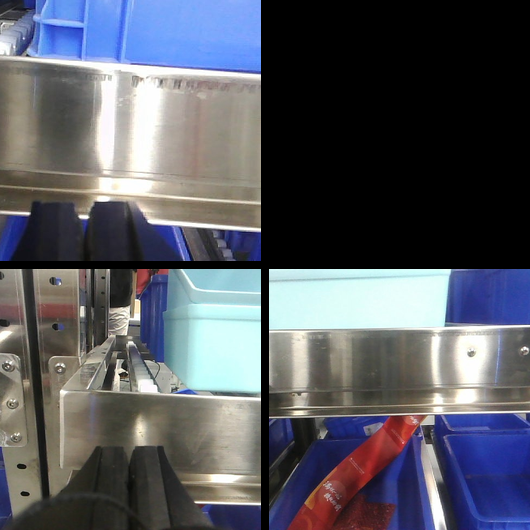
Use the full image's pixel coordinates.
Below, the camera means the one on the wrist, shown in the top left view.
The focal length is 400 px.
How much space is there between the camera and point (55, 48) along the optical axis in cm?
27.5

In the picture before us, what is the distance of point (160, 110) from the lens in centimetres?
23.3

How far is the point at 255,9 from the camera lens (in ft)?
0.926

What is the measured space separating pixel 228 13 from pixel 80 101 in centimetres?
12.6

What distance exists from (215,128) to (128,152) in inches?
2.06

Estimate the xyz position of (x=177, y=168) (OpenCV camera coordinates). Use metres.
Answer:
(0.028, 0.023, 0.247)

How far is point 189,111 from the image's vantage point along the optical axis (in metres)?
0.236

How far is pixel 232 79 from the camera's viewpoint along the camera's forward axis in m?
0.233

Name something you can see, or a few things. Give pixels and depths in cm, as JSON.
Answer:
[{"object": "rail", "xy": [65, 125], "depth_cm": 22.7}]

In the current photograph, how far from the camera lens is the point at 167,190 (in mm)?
253

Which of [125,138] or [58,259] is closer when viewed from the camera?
[58,259]

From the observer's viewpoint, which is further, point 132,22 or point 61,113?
point 132,22

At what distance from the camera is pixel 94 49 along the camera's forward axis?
276mm

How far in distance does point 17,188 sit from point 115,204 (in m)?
0.144

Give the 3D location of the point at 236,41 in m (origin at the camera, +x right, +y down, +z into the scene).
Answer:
(0.073, -0.062, 0.290)

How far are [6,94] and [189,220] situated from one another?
0.435 ft

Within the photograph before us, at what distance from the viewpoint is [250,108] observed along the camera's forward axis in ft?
0.787

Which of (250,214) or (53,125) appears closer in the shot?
(53,125)
